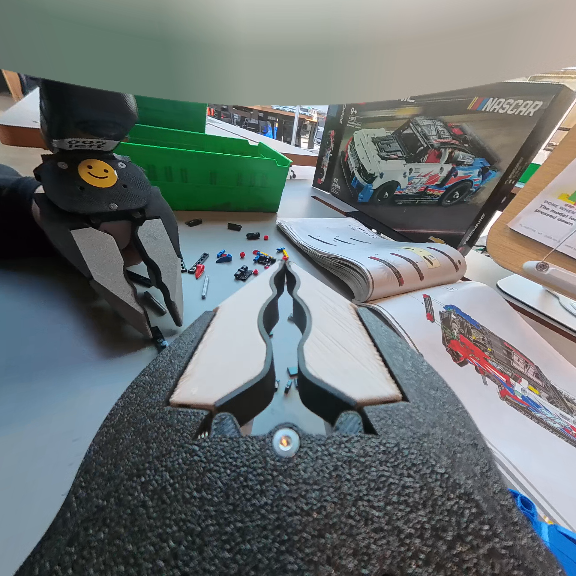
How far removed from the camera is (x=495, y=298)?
1.031 ft

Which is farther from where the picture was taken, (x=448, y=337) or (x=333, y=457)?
(x=448, y=337)

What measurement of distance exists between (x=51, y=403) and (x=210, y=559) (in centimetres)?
19.5

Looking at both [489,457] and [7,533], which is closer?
[489,457]

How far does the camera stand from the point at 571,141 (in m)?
0.31

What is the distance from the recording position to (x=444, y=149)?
432 mm

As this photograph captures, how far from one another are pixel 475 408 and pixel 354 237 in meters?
0.32

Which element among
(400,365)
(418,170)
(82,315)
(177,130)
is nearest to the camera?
(400,365)

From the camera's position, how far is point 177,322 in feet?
0.72

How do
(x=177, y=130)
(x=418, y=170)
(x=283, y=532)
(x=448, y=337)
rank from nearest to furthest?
(x=283, y=532) → (x=448, y=337) → (x=418, y=170) → (x=177, y=130)

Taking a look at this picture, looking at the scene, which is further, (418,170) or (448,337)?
(418,170)

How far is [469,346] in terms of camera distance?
25.3 cm

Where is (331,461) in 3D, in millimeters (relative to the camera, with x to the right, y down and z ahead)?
(9, 35, 49)

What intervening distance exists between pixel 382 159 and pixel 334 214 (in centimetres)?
15.3

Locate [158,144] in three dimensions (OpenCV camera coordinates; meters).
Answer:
(-0.280, -0.309, 0.522)

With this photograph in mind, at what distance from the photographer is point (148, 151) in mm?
361

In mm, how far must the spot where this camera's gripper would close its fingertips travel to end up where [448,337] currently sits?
207

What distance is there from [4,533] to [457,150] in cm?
62.9

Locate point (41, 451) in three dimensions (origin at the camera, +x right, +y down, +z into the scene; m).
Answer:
(-0.144, 0.095, 0.141)

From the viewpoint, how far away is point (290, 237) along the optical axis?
403 millimetres

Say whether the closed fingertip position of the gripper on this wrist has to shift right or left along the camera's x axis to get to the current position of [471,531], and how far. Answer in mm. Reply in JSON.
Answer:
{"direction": "right", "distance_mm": 31}

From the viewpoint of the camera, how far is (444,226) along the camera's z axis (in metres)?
0.45

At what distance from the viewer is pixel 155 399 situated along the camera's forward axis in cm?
6.4

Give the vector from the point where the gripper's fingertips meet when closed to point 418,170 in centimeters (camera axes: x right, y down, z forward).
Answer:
(25.8, -21.8, 32.5)

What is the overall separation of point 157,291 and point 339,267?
21.8 cm

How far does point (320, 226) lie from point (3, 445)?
456 millimetres

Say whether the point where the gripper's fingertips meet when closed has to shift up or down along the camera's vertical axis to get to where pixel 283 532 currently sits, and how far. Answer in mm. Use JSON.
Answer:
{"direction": "down", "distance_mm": 55}
